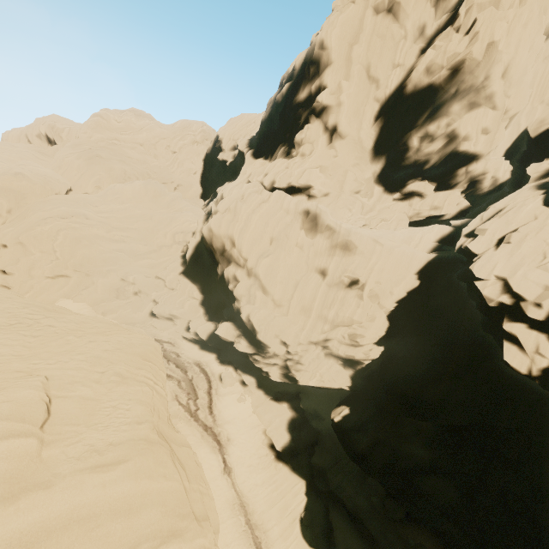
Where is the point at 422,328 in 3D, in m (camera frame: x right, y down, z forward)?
(10.61, 3.85, 19.69)

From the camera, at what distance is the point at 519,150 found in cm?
3294

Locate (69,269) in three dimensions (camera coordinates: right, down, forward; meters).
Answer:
(-21.99, -0.50, 29.38)

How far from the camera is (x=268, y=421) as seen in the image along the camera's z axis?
24.3 meters

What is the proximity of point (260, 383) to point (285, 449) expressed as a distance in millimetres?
6173

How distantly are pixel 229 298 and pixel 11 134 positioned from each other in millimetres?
55667

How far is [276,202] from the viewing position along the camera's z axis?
76.0ft

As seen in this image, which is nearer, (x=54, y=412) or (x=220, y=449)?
(x=54, y=412)

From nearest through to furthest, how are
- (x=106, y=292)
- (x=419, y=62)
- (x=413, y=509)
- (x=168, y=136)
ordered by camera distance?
(x=413, y=509)
(x=419, y=62)
(x=106, y=292)
(x=168, y=136)

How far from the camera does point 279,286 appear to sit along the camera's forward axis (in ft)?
74.9

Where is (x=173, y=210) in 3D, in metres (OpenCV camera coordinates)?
(-14.15, -8.97, 38.53)

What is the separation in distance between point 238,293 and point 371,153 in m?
18.6

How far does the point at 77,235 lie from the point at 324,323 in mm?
27587

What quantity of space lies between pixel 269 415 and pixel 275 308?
9875 millimetres

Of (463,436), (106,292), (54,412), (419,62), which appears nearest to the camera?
(54,412)

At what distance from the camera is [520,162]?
3159 cm

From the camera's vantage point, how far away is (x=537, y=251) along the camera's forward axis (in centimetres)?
1570

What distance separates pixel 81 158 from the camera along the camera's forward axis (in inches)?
1558

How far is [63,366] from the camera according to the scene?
11750 mm

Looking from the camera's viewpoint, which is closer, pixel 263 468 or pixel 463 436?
pixel 463 436

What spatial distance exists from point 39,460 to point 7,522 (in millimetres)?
1496

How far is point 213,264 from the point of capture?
1073 inches
